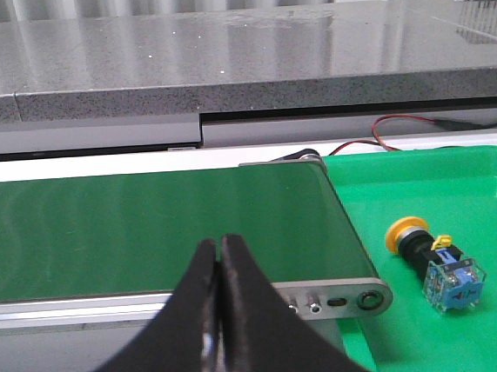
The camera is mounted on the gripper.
The distance separating the green tray at (446, 187) from the fingertips is 37.2 cm.
